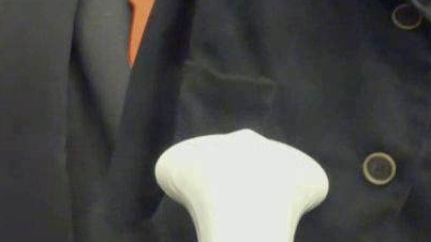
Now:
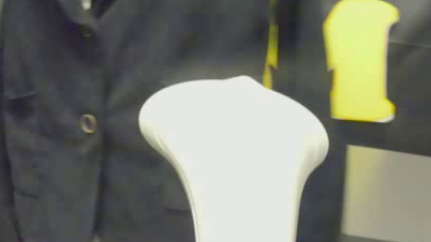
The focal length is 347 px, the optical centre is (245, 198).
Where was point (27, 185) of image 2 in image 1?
hidden
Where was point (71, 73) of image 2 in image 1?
[365, 72]
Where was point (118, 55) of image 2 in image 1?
out of view
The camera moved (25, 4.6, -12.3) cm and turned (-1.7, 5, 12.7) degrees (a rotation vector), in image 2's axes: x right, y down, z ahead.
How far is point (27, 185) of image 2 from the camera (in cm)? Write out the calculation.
Match in image 1: hidden, so can't triangulate
Depth by eye: about 41.4 cm
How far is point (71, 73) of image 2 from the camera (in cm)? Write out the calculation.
Match in image 1: (365, 72)
Lens distortion: too large to triangulate
Depth by eye: about 35.1 cm
